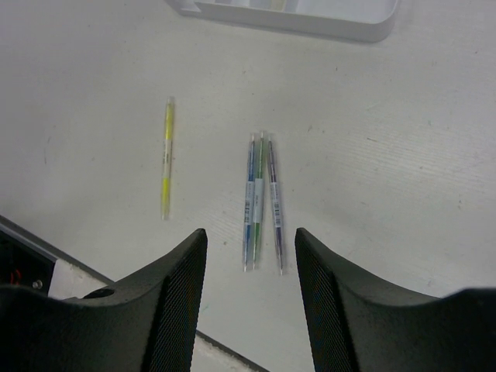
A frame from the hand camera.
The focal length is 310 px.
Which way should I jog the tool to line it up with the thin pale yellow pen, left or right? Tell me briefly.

Confirmed: left.

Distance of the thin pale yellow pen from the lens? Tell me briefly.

Somewhere near 377 millimeters.

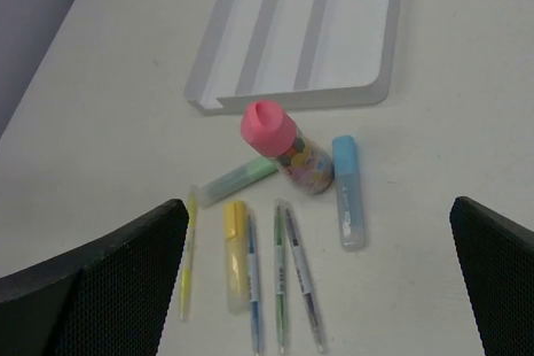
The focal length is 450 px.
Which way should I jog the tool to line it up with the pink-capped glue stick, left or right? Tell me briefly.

Confirmed: left.

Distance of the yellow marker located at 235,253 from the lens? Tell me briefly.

Somewhere near 470 millimeters.

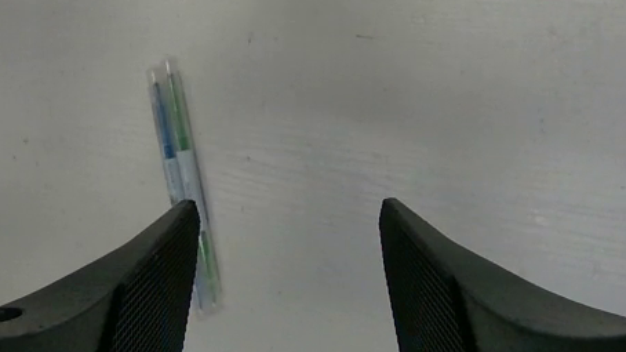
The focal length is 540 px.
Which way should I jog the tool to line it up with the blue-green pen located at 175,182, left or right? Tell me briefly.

Confirmed: left.

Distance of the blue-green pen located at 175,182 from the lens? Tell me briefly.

Somewhere near 318 millimeters.

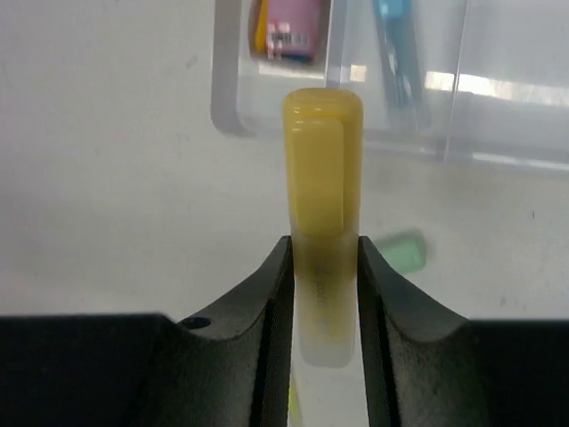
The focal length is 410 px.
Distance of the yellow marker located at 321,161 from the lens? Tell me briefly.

Somewhere near 115 millimeters.

